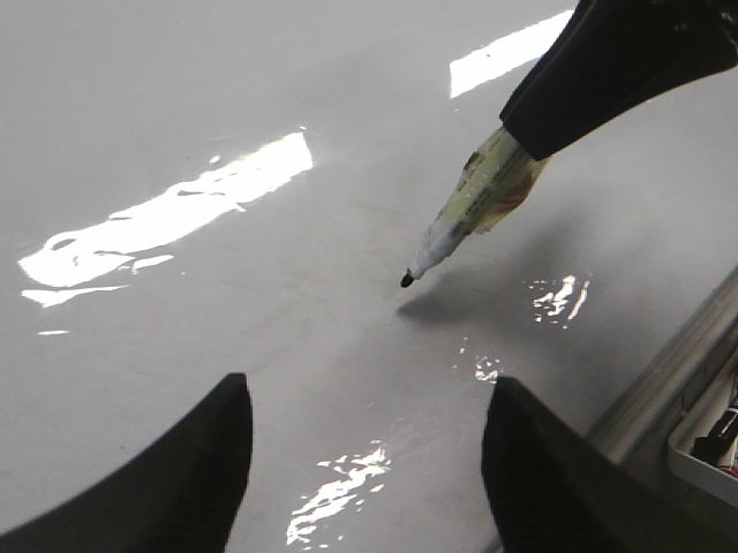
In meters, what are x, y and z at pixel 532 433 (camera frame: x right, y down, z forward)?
(0.025, 0.028, 0.089)

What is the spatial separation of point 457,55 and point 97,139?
0.717 feet

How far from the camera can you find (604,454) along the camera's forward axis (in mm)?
266

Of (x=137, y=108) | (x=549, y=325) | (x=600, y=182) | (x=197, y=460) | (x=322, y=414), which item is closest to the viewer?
(x=197, y=460)

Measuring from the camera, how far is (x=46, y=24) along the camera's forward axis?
0.270 m

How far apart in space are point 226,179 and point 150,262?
0.177 feet

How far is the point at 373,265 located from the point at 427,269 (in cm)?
2.7

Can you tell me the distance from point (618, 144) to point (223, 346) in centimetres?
28.4

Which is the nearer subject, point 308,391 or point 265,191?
point 308,391

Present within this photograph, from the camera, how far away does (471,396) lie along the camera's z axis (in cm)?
26.3

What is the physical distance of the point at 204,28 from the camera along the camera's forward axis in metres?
0.301

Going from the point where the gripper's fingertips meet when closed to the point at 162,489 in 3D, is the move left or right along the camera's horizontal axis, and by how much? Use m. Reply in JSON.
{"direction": "left", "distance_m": 0.026}

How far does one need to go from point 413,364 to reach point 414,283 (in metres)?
0.041

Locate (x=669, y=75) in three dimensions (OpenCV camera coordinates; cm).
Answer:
(9.8, -5.8, 18.8)

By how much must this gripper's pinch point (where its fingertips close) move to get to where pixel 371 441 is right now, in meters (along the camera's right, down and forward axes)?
(0.001, 0.046, 0.123)

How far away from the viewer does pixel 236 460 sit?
0.332 feet

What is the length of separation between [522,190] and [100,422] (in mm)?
184

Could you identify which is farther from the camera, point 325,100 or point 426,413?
point 325,100

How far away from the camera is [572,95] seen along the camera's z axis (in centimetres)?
20.2

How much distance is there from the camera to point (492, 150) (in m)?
0.227

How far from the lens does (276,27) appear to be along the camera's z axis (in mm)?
319

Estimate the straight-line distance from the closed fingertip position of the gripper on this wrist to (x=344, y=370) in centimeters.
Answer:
13.4

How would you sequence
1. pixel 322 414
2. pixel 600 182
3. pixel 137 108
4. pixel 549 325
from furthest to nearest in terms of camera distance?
pixel 600 182 > pixel 549 325 > pixel 137 108 > pixel 322 414

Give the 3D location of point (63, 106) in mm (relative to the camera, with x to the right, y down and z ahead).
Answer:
(-137, -66, 257)

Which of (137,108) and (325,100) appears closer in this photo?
(137,108)

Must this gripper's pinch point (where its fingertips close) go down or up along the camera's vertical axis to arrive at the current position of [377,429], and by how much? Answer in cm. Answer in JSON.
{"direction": "down", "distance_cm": 4.2}

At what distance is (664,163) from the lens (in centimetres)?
38.0
